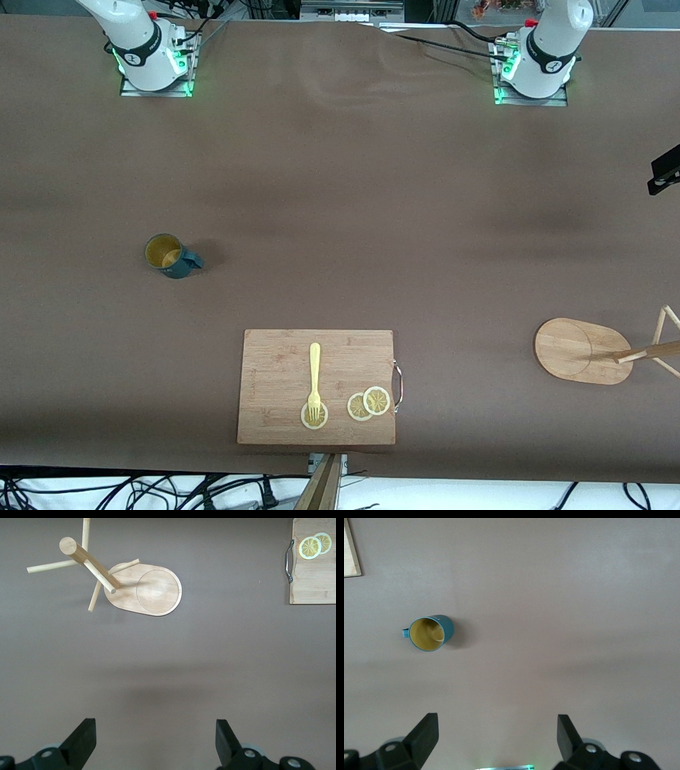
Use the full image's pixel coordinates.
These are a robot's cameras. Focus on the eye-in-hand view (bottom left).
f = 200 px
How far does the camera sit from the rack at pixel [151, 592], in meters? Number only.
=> 0.568
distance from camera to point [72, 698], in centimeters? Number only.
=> 60.3
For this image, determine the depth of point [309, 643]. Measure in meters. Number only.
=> 0.604
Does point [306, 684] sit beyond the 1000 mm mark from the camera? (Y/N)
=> N
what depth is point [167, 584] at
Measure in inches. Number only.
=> 22.3
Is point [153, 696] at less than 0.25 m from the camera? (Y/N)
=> N
